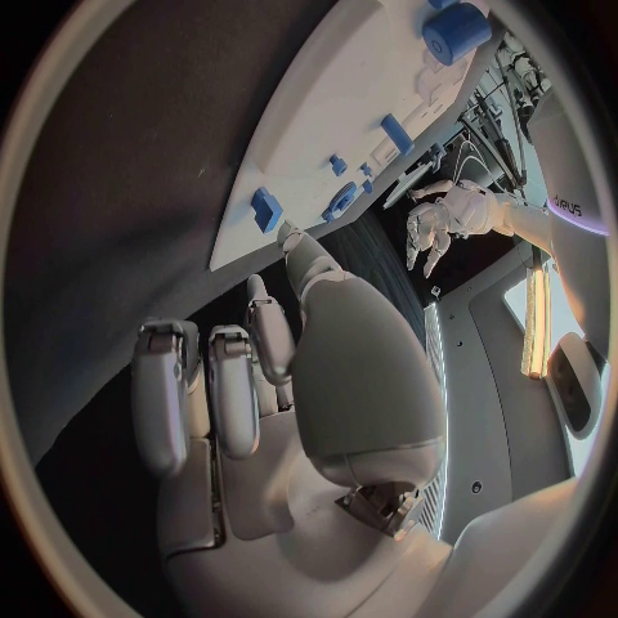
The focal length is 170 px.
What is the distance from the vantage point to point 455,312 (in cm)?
210.0

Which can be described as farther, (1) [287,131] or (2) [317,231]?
(2) [317,231]

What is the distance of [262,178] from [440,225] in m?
0.404

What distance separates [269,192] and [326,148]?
0.060 meters

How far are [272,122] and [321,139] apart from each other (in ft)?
0.142

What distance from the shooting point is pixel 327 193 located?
0.254m

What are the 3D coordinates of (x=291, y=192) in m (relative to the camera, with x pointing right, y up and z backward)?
(-0.013, 0.104, -0.177)

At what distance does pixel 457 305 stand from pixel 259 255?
3.121 meters

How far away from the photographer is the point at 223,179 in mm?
101

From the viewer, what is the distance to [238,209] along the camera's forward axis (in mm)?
135

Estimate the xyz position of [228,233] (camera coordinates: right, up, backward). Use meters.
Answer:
(-0.073, 0.058, -0.153)

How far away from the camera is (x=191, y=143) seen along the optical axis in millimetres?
62

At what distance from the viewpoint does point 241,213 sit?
14.3 cm

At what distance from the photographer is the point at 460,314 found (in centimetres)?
197.6

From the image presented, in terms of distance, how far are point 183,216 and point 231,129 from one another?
57mm

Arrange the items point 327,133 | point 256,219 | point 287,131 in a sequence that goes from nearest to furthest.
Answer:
point 287,131, point 327,133, point 256,219

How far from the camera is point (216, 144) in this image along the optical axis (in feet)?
0.247

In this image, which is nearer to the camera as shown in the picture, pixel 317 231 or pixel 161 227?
pixel 161 227

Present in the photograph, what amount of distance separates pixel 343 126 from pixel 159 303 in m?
0.215

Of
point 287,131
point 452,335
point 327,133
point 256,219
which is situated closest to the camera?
point 287,131

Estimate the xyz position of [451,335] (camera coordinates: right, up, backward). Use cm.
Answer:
(209.7, -30.2, -193.7)

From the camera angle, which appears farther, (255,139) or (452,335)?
(452,335)

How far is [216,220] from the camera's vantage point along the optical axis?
0.131 meters
